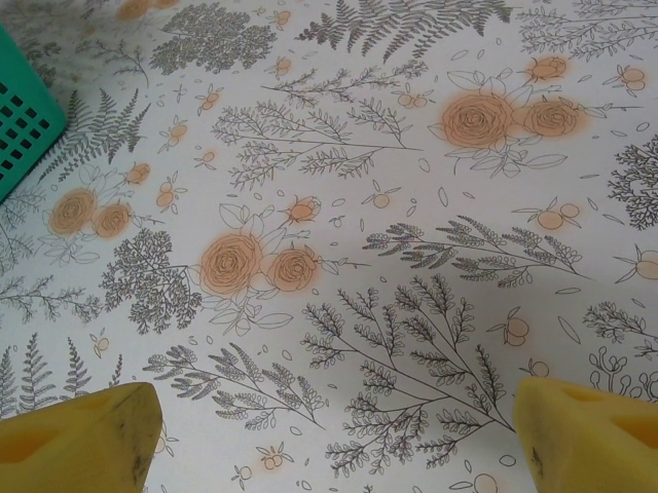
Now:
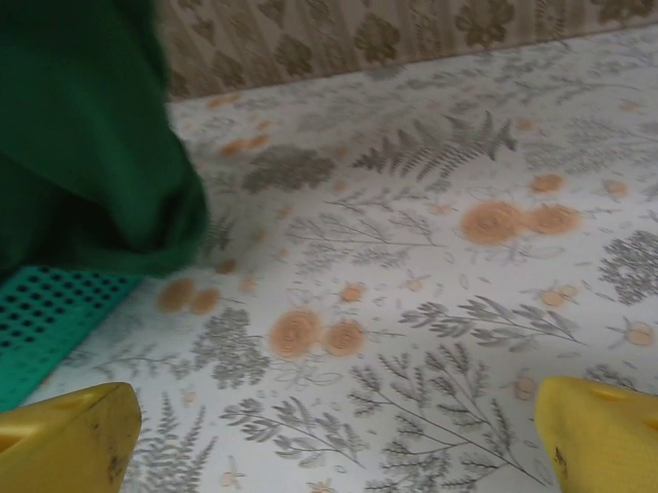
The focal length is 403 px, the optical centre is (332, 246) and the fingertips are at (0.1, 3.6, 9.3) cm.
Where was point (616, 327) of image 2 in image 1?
[625, 256]
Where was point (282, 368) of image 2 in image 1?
[217, 308]
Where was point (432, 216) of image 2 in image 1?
[402, 109]
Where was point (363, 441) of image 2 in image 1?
[322, 397]
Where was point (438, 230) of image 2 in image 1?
[410, 128]
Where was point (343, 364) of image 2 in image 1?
[295, 302]
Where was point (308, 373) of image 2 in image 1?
[251, 313]
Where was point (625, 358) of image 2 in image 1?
[634, 295]
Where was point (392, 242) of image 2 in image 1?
[352, 144]
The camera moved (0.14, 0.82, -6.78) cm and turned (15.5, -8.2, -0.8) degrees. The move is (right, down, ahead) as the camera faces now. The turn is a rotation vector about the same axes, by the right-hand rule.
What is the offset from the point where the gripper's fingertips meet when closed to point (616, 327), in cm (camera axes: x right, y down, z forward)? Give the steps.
Match in image 1: (625, 256)
Lens distortion: small
With the camera's turn undone = (625, 256) rotated by (-15.5, 8.2, 0.8) degrees = (742, 383)
Shift in x = 742 - 616 = 126 px
Pixels from centre = 742 - 332 = 410 px
Depth = (focal length * move right - pixels from centre * move ahead) / shift = (403 * 0.14 - 410 * (-6.78)) / 126 = (56.42 - (-2779.8)) / 126 = 2836.22 / 126 = 22.5 cm
Right of the camera ~ 16.1 cm
Down from the camera ~ 4.6 cm
From the fingertips = (right, down, depth) - fingertips = (16.1, 4.6, 22.5) - (0.1, 3.6, 9.3) = (16.0, 1.0, 13.2) cm
Between the fingers? no
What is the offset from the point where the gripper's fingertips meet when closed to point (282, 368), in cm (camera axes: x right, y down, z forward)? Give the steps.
Match in image 1: (217, 308)
Lens distortion: small
With the camera's turn undone = (217, 308) rotated by (-15.5, 8.2, 0.8) degrees = (269, 422)
Shift in y = 422 - 368 = 54 px
Pixels from centre = 422 - 246 = 176 px
Depth = (focal length * move down - pixels from centre * move ahead) / shift = (403 * 0.82 - 176 * (-6.78)) / 54 = (330.46 - (-1193.28)) / 54 = 1523.74 / 54 = 28.2 cm
Right of the camera = (x - centre x) * depth / focal length = (282 - 332) * 28.2 / 403 = -3.5 cm
Down from the camera = (y - centre y) * depth / focal length = (368 - 246) * 28.2 / 403 = 8.5 cm
From the fingertips = (right, down, depth) - fingertips = (-3.5, 8.5, 28.2) - (0.1, 3.6, 9.3) = (-3.6, 4.9, 18.9) cm
Between the fingers? no
